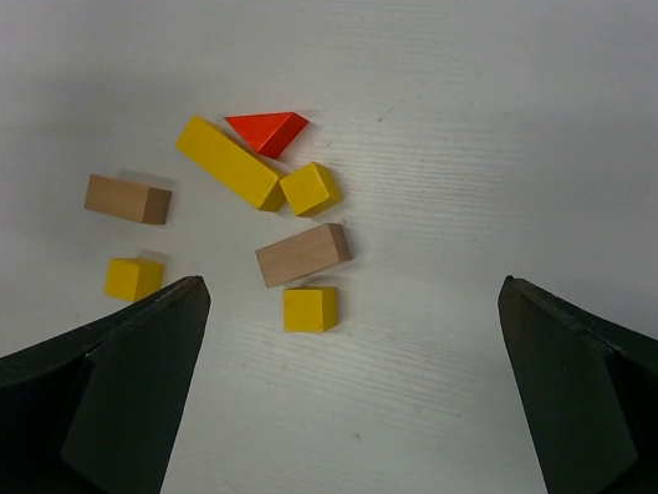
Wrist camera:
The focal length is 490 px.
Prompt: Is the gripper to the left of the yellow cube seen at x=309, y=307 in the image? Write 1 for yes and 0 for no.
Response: 0

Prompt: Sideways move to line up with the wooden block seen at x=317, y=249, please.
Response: Left by 1.9 centimetres

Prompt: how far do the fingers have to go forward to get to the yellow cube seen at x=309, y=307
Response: About 6.5 centimetres

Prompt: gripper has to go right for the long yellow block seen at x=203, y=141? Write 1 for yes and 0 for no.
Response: 0

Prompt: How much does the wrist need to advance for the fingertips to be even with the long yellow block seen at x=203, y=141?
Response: About 15.7 centimetres

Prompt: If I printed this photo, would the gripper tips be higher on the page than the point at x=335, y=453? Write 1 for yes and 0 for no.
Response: 1

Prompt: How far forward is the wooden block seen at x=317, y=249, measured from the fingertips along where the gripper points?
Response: About 9.1 centimetres

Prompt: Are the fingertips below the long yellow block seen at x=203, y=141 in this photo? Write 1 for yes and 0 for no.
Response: 1

